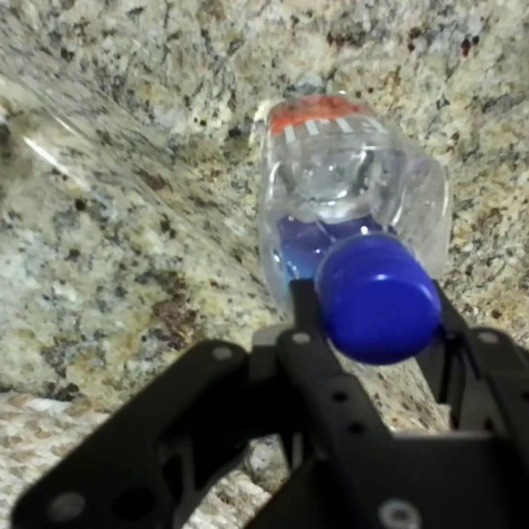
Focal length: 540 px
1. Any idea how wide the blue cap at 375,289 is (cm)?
~2.9 cm
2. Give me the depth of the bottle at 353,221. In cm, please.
~17.9 cm
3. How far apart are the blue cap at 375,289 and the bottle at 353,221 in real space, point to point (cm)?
~4.9 cm
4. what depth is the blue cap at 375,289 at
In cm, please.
~13.4 cm
